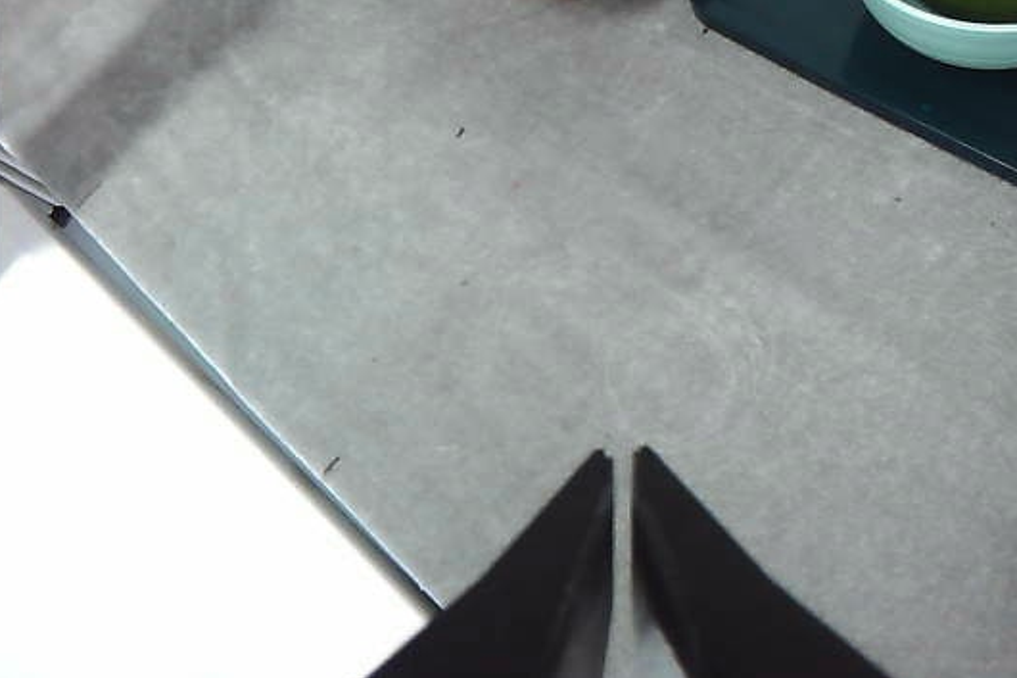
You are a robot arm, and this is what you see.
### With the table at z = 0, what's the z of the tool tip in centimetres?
roughly 19.3 centimetres

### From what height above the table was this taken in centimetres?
roughly 31.3 centimetres

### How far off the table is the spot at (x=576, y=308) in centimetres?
roughly 0.0 centimetres

